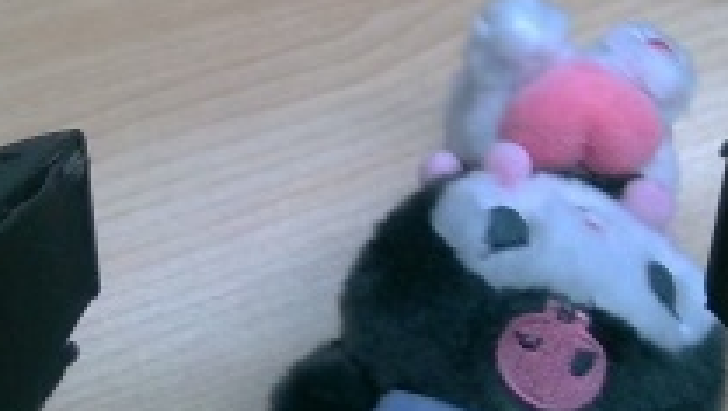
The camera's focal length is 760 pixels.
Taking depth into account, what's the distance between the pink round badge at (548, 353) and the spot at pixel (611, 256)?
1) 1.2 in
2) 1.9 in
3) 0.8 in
3) 0.8 in
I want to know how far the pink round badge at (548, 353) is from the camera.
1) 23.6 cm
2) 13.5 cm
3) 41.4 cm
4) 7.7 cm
2) 13.5 cm
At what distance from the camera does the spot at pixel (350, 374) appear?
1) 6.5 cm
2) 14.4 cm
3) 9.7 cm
2) 14.4 cm
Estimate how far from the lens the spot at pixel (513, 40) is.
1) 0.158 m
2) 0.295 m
1) 0.158 m
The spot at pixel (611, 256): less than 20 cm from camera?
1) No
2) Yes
2) Yes
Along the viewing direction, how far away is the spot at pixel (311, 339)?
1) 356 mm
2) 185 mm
2) 185 mm
